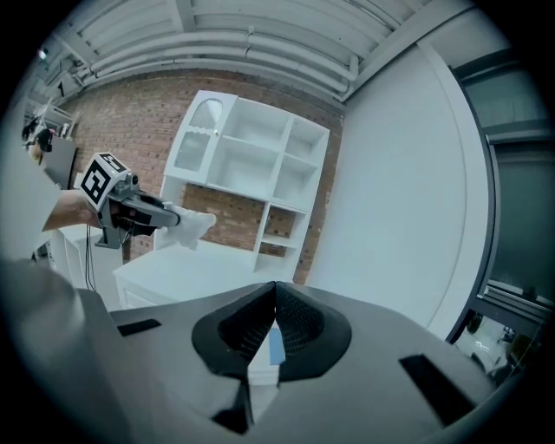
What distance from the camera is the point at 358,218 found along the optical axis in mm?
836

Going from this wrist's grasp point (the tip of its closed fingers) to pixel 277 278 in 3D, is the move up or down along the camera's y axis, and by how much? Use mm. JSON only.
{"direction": "down", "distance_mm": 359}

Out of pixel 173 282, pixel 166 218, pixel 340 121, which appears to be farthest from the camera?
pixel 340 121

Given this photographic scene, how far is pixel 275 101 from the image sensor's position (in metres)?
1.023

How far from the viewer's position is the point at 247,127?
952mm

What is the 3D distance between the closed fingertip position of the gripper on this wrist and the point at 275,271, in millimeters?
922

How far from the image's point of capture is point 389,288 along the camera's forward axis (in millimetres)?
497

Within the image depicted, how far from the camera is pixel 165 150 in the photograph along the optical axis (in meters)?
0.887

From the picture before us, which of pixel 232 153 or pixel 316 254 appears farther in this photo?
pixel 316 254

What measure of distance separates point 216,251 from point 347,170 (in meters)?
1.314

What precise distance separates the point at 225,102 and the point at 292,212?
1.001m

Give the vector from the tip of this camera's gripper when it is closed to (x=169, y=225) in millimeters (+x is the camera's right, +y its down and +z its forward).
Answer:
(-187, -42, 92)

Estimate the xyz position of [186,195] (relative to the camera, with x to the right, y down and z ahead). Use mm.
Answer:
(-771, -209, 988)

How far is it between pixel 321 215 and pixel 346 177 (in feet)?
1.398

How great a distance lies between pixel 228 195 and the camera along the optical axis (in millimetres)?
1059

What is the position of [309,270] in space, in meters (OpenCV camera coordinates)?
(0.335, 0.522, 1.293)

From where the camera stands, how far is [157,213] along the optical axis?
6.92 inches

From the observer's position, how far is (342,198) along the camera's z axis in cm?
105.7

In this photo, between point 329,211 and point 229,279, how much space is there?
1.026 m

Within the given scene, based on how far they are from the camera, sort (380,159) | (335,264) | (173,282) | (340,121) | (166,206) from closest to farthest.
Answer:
1. (166,206)
2. (173,282)
3. (380,159)
4. (335,264)
5. (340,121)

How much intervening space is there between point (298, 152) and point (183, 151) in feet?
2.924

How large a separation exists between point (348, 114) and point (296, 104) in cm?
60.3

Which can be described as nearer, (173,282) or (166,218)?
(166,218)

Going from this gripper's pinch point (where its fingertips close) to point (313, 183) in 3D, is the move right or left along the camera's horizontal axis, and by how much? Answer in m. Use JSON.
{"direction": "right", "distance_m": 0.265}

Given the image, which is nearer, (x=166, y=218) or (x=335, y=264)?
(x=166, y=218)

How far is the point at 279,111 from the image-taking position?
30.31 inches

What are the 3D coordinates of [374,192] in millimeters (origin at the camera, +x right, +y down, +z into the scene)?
(642, -184, 741)
